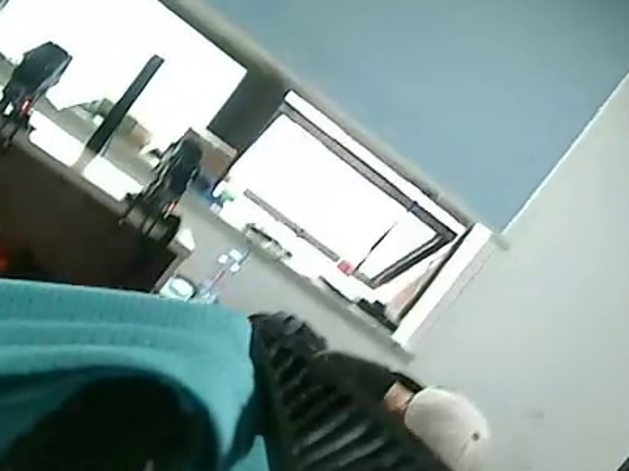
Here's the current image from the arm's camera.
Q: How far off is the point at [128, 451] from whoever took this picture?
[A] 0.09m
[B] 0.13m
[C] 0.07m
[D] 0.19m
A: [A]
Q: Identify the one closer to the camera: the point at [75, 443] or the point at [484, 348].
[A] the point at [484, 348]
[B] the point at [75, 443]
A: [B]
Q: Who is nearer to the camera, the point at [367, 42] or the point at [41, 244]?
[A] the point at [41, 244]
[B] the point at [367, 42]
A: [A]
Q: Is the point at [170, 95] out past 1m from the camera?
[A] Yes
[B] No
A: [A]
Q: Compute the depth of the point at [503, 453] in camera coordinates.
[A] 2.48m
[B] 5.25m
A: [A]
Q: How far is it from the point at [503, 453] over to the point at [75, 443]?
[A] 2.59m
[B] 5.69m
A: [A]
